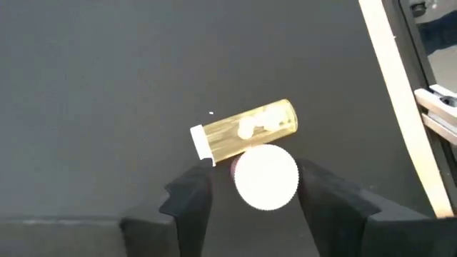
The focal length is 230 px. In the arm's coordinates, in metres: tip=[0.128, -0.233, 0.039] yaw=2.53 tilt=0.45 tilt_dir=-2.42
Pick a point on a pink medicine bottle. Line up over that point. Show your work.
Pink medicine bottle: pixel (265, 177)
Where the gripper would land: (251, 171)
Offset right in the image ≈ 0.003 m
Offset up in the image ≈ -0.001 m
Image right, in the arm's axes = (cos(yaw), sin(yaw)) = (cos(2.53), sin(2.53)) = (-0.819, 0.574)
Image up, in the arm's axes = (-sin(yaw), cos(yaw)) = (-0.574, -0.819)
Move = offset right × image right + offset up × image up = 0.003 × (-0.819, 0.574) + (-0.001) × (-0.574, -0.819) = (-0.002, 0.003) m
New position = tip + move = (0.128, -0.233) + (-0.002, 0.003) = (0.126, -0.230) m
Distance to move = √((-0.002)² + 0.003²) = 0.004 m
Lined up before the move (within 0.02 m)? 0.004 < 0.02, so yes
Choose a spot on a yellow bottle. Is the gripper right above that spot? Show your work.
Yellow bottle: pixel (246, 132)
Where the gripper would land: (251, 171)
Offset right in the image ≈ 0.004 m
Offset up in the image ≈ 0.021 m
Image right, in the arm's axes = (cos(yaw), sin(yaw)) = (cos(2.53), sin(2.53)) = (-0.819, 0.574)
Image up, in the arm's axes = (-sin(yaw), cos(yaw)) = (-0.574, -0.819)
Move = offset right × image right + offset up × image up = 0.004 × (-0.819, 0.574) + 0.021 × (-0.574, -0.819) = (-0.015, -0.015) m
New position = tip + move = (0.128, -0.233) + (-0.015, -0.015) = (0.113, -0.248) m
Distance to move = √((-0.015)² + (-0.015)²) = 0.021 m
Lined up (within 0.02 m)? 0.021 ≥ 0.02, so no
